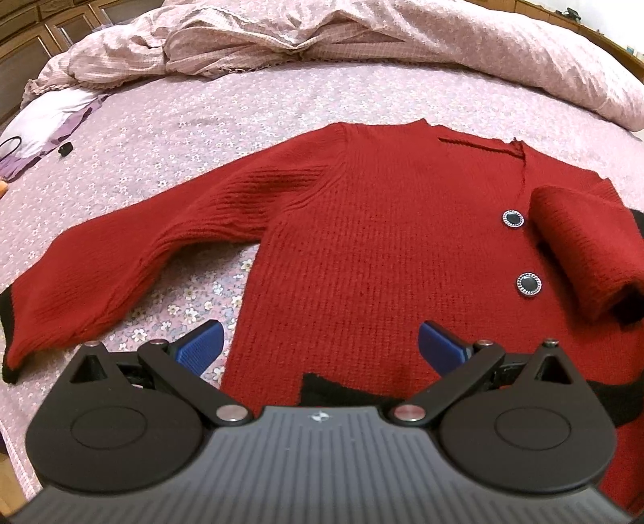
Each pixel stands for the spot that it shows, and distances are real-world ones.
- Pixel [422, 248] from pixel [500, 132], distance?
- 290 mm
- quick q: pixel [414, 260] farther from cam than pixel [484, 36]? Answer yes or no.
- no
- I'm trying to figure out if pixel [422, 248] or pixel [500, 132] is closer to the camera. Which?
- pixel [422, 248]
- Looking at this photo, what's the depth of pixel [422, 291]?
- 196 mm
- If I'm looking through this camera, how far away is pixel [383, 224]?
- 233 mm
- Let me know the depth of pixel [372, 21].
- 437 mm
